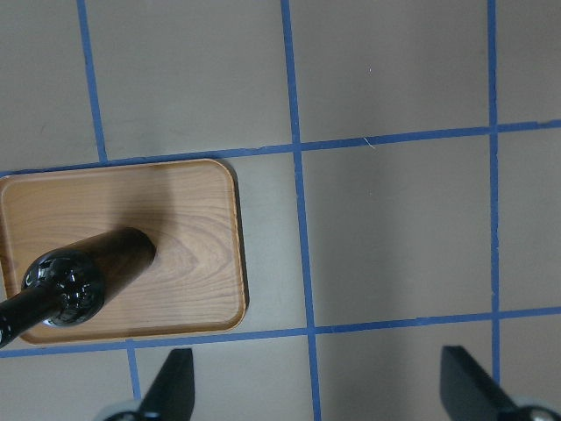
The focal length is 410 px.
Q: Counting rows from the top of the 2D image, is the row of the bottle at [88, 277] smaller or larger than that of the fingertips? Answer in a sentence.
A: The row number is smaller for the bottle at [88, 277].
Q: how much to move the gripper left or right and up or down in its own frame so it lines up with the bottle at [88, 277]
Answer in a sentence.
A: Move the gripper 18.8 cm left and 2.4 cm down.
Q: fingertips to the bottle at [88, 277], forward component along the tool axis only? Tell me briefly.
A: About 19.9 cm, forward only.
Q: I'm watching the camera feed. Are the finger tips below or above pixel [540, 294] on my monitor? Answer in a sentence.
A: The finger tips appear below pixel [540, 294] in the image.
